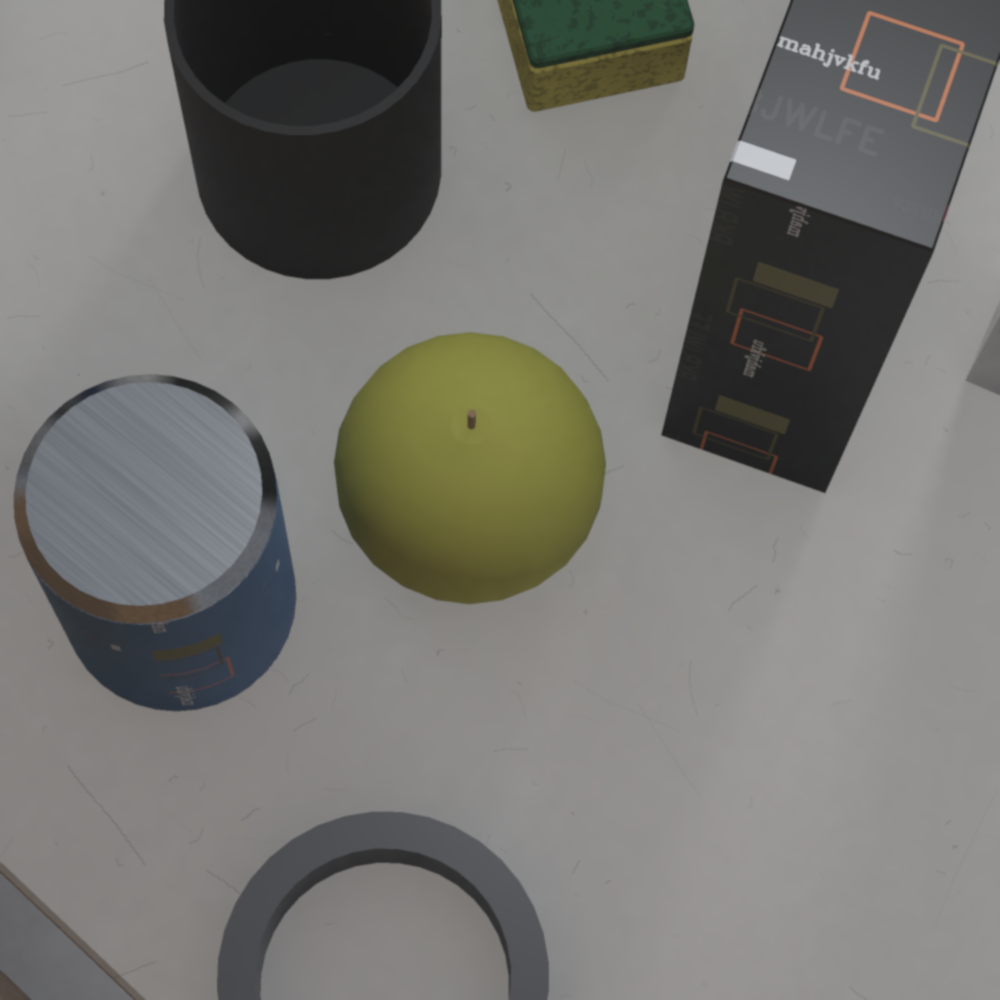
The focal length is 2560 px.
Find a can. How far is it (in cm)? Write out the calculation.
Position in the image: (159, 540)
Opposite edges: (48, 599), (277, 484)
Size in the image = √((277 − 48)² + (599 − 484)²) = 256 px
Actual size ≈ 7.2 cm
Distance = focal length × actual size ÷ size in the image = 2560 × 7.2 ÷ 256 = 72.0 cm
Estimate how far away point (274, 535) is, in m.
0.724
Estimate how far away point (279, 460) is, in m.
0.835
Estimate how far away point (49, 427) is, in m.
0.721
